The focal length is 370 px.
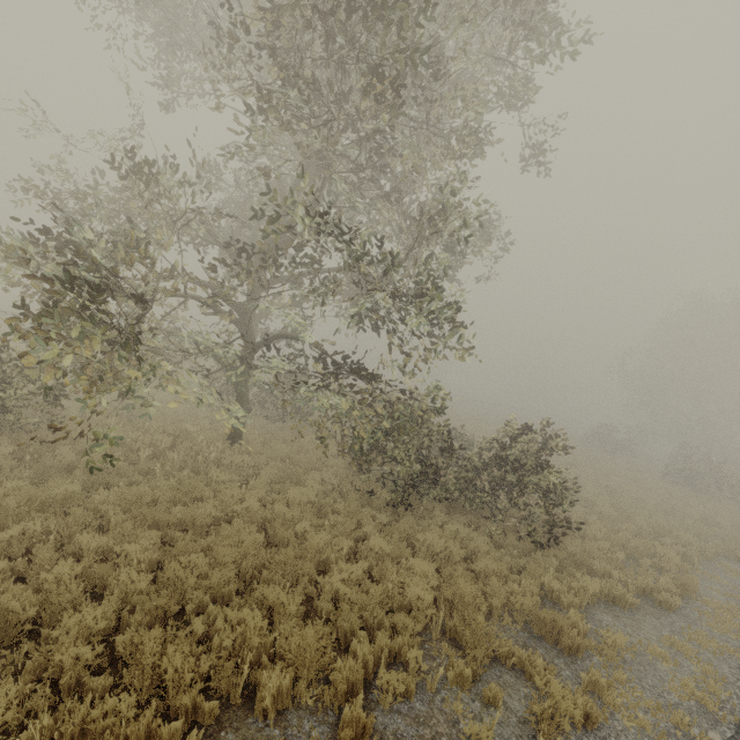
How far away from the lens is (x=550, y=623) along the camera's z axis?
6914mm

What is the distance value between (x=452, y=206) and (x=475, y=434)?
2308 centimetres

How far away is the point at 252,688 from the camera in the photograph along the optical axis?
16.1ft

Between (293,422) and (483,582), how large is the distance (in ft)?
38.8

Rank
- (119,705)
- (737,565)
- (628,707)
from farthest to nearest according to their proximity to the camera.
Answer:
(737,565) > (628,707) > (119,705)

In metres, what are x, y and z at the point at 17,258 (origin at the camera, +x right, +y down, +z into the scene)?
(-6.78, -2.15, 7.12)

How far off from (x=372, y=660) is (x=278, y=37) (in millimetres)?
9965

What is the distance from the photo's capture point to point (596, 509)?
15578 millimetres

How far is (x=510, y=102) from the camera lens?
10562 millimetres

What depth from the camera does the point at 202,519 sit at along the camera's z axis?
7.64 meters

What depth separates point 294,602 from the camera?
6078 mm

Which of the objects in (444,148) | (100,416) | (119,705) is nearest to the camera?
(119,705)

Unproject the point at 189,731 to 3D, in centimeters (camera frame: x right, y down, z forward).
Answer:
(-206, 410, 420)

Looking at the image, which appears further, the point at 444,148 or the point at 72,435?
the point at 72,435

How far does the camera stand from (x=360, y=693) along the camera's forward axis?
4953mm

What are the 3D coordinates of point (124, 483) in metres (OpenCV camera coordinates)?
(-5.85, 2.71, 8.80)

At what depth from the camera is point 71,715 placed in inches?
160

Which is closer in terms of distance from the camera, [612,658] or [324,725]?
[324,725]

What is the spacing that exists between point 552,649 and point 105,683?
711 centimetres

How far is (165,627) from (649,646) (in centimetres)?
901

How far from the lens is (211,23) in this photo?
6.92m

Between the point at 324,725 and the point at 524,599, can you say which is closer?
the point at 324,725
